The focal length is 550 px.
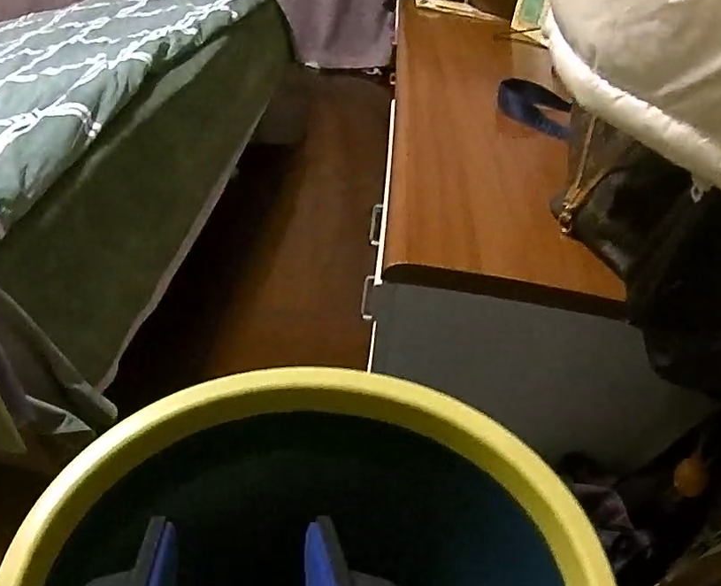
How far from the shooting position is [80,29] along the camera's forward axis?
4.461 ft

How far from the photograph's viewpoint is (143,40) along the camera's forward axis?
1.097 meters

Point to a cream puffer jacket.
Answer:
(712,42)

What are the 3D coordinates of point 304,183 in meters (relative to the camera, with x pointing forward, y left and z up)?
(1.827, 0.177, 0.374)

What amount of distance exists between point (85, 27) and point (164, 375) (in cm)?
111.0

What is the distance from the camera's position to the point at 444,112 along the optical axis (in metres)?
0.805

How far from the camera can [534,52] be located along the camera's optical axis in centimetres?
119.3

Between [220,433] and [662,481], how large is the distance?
50.2 centimetres

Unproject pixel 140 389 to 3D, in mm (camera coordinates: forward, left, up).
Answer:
(1105, 479, -205)

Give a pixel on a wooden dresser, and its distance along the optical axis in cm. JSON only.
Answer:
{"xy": [472, 174], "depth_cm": 65.3}

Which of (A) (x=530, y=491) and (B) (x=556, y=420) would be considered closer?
(A) (x=530, y=491)

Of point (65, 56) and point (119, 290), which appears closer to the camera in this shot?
point (119, 290)

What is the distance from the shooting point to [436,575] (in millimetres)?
248

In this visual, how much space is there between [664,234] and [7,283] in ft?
2.245

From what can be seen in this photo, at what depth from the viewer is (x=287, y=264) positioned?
1.485m

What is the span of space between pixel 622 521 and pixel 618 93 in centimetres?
52.1

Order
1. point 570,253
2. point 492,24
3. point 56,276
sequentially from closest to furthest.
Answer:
point 570,253
point 56,276
point 492,24

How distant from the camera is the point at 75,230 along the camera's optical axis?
0.714m

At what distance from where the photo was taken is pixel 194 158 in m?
1.114
